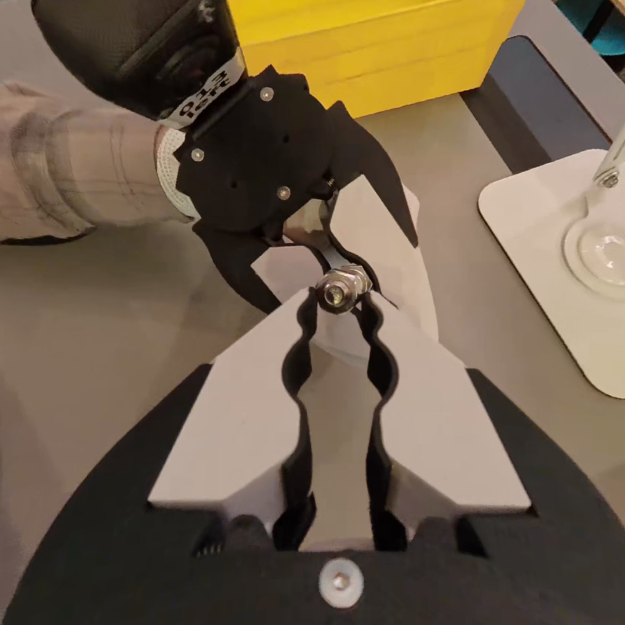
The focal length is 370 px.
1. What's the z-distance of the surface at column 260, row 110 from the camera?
Around 6.5in.
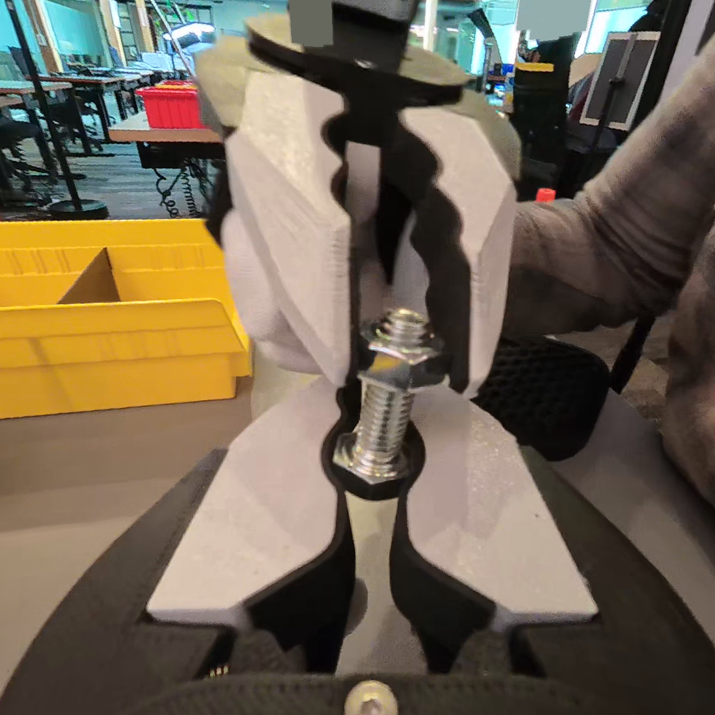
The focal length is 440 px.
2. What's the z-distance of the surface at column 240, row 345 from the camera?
Around 14.3in.
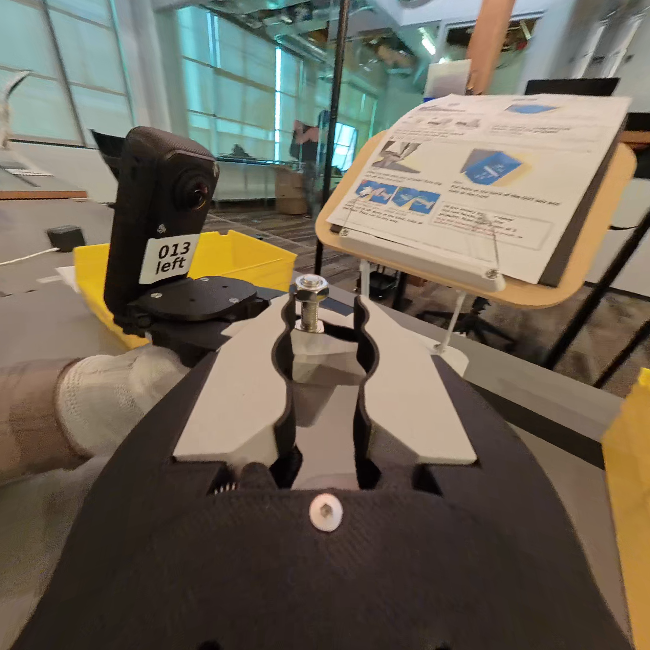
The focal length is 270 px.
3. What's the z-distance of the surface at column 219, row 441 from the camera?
Around 2.6in.
